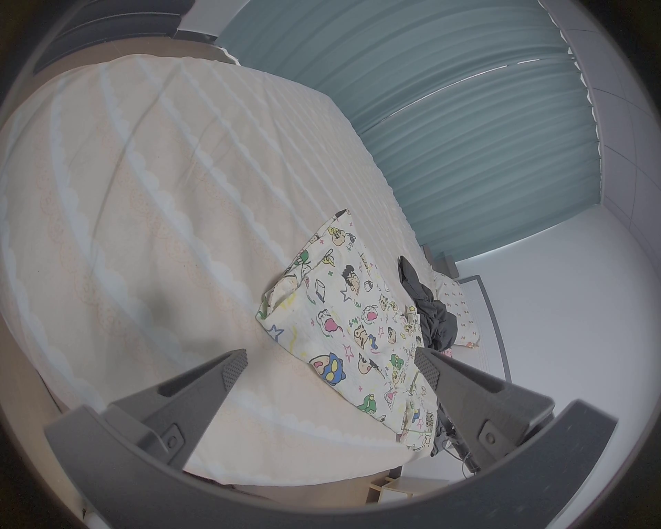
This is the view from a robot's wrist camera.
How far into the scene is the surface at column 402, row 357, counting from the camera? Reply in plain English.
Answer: The camera is 38.9 centimetres from the surface at column 402, row 357.
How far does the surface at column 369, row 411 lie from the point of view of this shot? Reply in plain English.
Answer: I'd say 23.3 centimetres.
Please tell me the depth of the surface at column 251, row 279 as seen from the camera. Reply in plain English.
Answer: About 17.5 centimetres from the camera.
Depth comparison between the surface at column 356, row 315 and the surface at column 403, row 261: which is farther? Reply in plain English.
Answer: It's the surface at column 403, row 261.
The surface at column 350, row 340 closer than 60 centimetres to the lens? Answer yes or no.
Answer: yes
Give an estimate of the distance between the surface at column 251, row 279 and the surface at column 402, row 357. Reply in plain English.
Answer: Straight line: 39.8 centimetres.
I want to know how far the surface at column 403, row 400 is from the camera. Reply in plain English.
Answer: About 31.3 centimetres.
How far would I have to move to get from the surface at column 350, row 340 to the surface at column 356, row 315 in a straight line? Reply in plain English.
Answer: I get 4.7 centimetres.
